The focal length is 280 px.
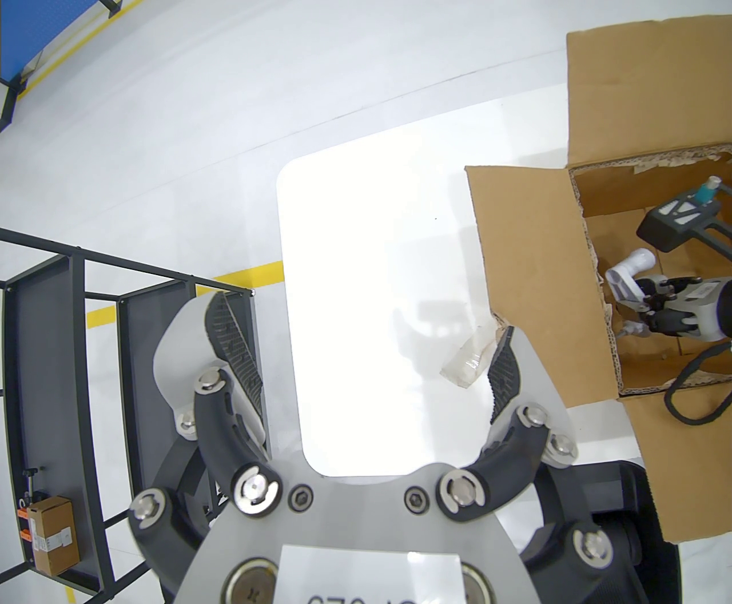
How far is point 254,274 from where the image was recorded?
1257 millimetres

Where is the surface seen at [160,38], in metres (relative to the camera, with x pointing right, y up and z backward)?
(-1.301, 1.793, -1.642)

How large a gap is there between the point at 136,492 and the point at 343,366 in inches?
41.00

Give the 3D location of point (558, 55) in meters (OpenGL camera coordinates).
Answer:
(0.840, 1.043, -1.024)

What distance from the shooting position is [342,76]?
4.141 ft

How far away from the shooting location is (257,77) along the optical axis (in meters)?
1.39

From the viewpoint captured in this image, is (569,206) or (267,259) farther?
(267,259)

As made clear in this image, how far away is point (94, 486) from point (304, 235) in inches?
27.91

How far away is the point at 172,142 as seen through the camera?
1.49 meters

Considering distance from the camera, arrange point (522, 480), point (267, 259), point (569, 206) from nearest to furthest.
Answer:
point (522, 480) < point (569, 206) < point (267, 259)

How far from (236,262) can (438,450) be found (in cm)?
118.6

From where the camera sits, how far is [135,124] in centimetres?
159.8

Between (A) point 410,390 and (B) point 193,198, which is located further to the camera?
(B) point 193,198

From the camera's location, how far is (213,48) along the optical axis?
149.6 cm

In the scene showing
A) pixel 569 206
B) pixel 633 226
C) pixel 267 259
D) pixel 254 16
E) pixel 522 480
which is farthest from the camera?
pixel 254 16

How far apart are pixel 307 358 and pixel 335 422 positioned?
0.12 m

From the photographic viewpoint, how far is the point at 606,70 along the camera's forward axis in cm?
21.5

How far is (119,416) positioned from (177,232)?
1008 mm

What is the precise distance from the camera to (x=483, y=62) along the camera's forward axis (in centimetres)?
110.3

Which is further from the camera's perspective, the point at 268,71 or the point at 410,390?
the point at 268,71

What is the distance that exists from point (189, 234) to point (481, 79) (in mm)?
1532

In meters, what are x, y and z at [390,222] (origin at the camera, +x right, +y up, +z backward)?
(0.061, 0.149, -0.477)

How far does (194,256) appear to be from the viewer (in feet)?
4.45
